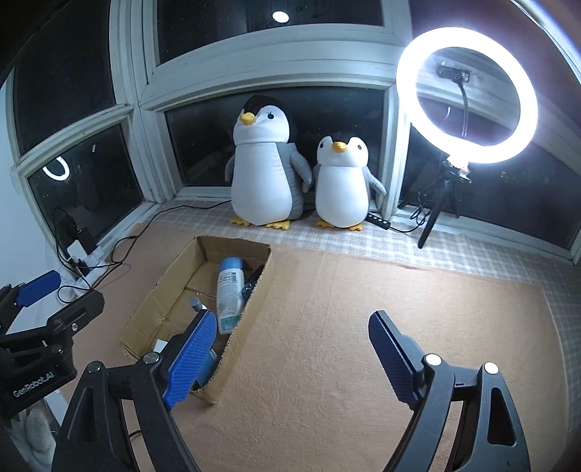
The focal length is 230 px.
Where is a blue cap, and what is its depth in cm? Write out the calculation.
Location: (231, 263)
Endpoints: (220, 264), (242, 262)
Size in the image = √((242 − 220)² + (264 − 262)²) = 22 px
Real size ≈ 4.0 cm
Depth = focal length × real size / size in the image = 230 × 4.0 / 22 = 41.8 cm
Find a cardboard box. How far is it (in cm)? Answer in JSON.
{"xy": [164, 313], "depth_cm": 34.1}
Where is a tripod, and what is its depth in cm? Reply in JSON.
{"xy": [449, 176], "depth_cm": 36.6}
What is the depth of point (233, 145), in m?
0.57
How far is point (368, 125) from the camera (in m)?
0.44
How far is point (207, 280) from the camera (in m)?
0.40
